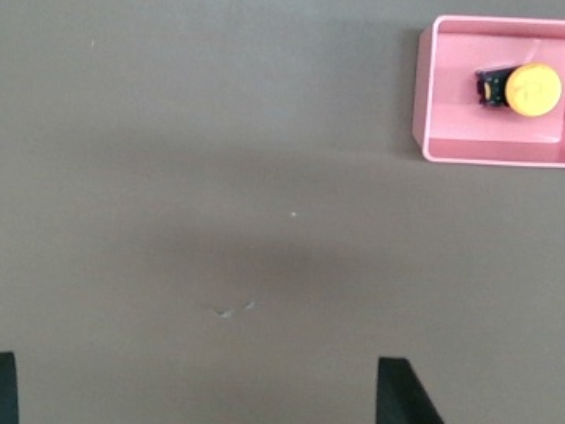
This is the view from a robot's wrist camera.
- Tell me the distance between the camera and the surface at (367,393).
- 59.4 centimetres
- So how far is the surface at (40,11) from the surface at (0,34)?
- 4.1 centimetres
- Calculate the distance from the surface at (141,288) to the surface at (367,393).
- 23.2 centimetres
